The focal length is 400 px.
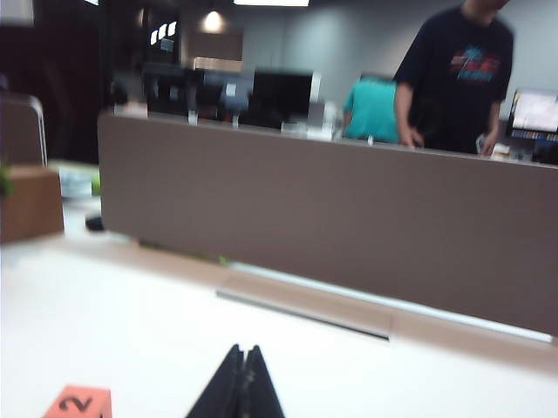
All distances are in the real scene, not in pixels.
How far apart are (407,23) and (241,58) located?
8.381ft

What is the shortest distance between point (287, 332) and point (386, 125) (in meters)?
2.47

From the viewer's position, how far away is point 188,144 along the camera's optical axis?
3.039ft

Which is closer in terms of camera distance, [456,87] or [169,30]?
[456,87]

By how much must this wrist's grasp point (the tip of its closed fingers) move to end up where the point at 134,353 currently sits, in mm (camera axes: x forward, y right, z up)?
(559, -236, -203)

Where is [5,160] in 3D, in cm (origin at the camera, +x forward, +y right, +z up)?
(113.8, -79.6, 13.5)

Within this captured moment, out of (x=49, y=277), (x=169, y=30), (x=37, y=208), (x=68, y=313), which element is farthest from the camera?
(x=169, y=30)

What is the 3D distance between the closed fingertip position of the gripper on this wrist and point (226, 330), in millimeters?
677

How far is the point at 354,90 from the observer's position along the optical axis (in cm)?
313.6

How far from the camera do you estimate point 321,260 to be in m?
0.89

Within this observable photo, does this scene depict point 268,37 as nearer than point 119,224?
No

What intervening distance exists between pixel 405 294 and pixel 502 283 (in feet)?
0.60

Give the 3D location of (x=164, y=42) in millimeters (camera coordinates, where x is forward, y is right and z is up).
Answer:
(6014, -1806, 2502)

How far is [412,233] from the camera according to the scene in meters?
0.80

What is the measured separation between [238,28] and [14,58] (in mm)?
5516

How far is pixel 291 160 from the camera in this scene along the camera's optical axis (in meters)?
0.85

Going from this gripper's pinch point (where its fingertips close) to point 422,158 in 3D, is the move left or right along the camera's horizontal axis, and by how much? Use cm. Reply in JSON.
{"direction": "right", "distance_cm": 27.4}

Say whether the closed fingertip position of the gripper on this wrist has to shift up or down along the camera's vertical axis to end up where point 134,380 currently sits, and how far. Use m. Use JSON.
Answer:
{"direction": "down", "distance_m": 0.223}

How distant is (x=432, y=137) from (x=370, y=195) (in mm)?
1109

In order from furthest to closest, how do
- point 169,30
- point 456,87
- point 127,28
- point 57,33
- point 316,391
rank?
point 169,30
point 127,28
point 456,87
point 57,33
point 316,391

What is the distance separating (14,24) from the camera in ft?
4.12

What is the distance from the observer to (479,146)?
1787 millimetres

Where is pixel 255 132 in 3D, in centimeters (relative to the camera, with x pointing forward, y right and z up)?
(86.8, -6.2, 16.4)

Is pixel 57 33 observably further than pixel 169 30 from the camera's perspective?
No

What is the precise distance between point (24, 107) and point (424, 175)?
3.522ft

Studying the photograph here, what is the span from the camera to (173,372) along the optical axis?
62.2 centimetres

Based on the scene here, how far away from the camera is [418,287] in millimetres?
829
